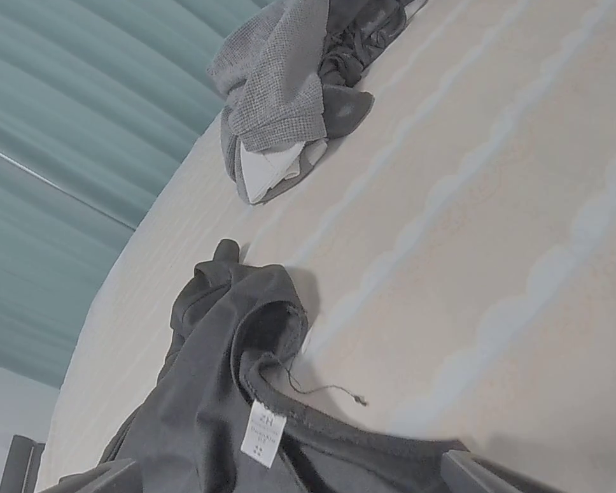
### Which one is more distant from the lens: the spot at pixel [489, 425] or the spot at pixel [76, 314]?
spot at pixel [76, 314]

### Estimate, in the real 3D scene, the distance from the spot at pixel [489, 425] to the spot at pixel [337, 200]. Answer in m.
0.19

### does the spot at pixel [196, 22] sit further than 0.6 m away from the lens
yes

### Is the spot at pixel [337, 200] more in the foreground than the spot at pixel [202, 56]?
yes

